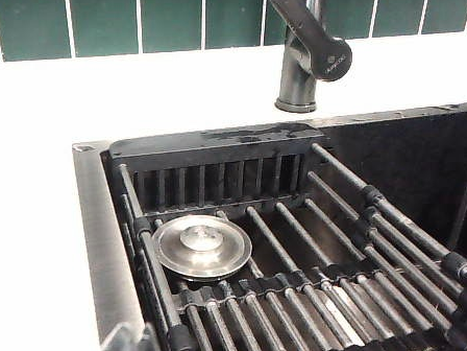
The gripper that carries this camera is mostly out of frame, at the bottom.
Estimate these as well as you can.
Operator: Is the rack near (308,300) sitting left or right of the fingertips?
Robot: Right
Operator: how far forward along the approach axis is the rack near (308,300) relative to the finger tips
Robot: 20.7cm
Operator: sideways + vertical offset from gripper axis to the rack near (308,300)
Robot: Right: 10.7cm / down: 20.1cm
